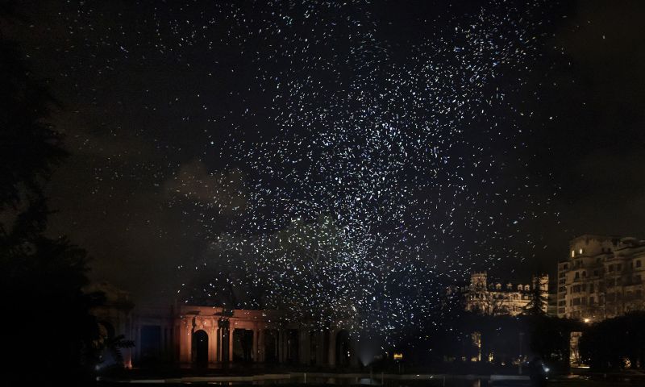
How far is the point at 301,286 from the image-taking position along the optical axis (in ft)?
230

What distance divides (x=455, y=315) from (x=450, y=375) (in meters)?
14.5

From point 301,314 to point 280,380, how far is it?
30551mm

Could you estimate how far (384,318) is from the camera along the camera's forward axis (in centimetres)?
6362

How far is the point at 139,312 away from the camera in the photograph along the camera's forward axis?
76.2 metres

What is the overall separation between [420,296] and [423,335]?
3.67 m

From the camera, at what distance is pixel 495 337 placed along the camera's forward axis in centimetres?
7256

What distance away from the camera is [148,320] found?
3046 inches

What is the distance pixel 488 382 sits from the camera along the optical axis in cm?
4300

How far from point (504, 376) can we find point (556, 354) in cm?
2945

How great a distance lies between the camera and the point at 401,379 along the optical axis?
47.4 metres

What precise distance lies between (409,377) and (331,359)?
25.5m

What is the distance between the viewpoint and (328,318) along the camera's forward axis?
70.7 metres

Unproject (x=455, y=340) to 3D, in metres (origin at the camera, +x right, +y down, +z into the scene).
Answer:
(11.51, 12.69, 64.19)

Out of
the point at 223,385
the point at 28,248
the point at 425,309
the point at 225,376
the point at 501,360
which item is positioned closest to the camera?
the point at 28,248

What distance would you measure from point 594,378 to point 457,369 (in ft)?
30.9

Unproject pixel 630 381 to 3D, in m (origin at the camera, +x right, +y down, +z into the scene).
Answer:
(18.80, 11.51, 45.50)

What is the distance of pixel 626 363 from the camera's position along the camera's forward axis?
79.8 meters

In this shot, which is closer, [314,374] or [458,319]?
[314,374]

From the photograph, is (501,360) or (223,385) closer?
(223,385)

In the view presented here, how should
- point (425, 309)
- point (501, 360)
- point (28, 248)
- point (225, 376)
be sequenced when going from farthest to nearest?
1. point (501, 360)
2. point (425, 309)
3. point (225, 376)
4. point (28, 248)

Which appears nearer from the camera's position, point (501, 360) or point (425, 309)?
point (425, 309)

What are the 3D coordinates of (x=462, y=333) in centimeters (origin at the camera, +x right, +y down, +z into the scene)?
(1229, 1229, 6538)
